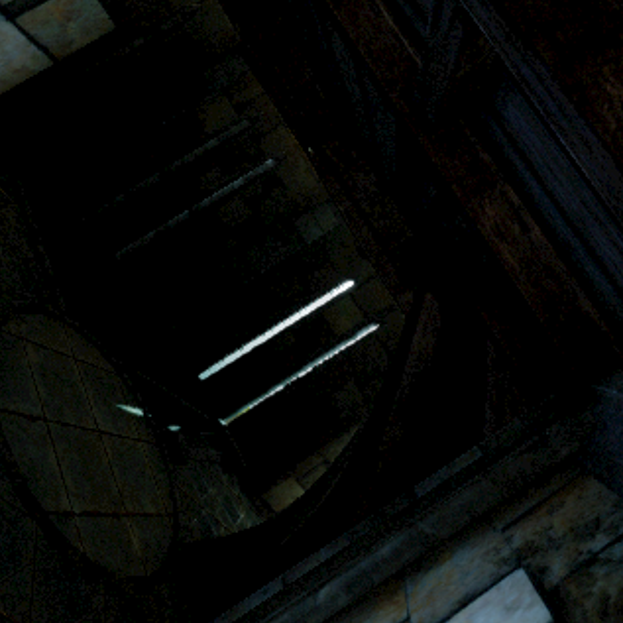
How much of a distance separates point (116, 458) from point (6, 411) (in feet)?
6.06

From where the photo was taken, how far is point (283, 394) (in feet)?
38.8

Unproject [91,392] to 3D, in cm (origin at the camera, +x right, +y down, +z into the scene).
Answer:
(-270, 89, 829)

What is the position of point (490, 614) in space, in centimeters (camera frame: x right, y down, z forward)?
(57, 91, 213)

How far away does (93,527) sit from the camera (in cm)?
685

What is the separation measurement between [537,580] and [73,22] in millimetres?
3453

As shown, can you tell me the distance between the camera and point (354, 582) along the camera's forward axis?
2.92 meters

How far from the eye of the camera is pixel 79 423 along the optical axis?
763cm

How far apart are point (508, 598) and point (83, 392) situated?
6.84m

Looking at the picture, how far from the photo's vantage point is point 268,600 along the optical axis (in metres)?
3.14

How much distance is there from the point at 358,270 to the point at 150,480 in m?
5.26

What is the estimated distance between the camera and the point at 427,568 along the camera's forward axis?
2768 millimetres

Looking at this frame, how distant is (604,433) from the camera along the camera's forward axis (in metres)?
2.69

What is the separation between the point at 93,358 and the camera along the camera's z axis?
29.0 feet

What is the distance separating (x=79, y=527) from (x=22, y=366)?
5.81 feet

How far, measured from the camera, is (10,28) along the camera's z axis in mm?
3187

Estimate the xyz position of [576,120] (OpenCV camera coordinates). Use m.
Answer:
(0.66, -0.48, 1.46)
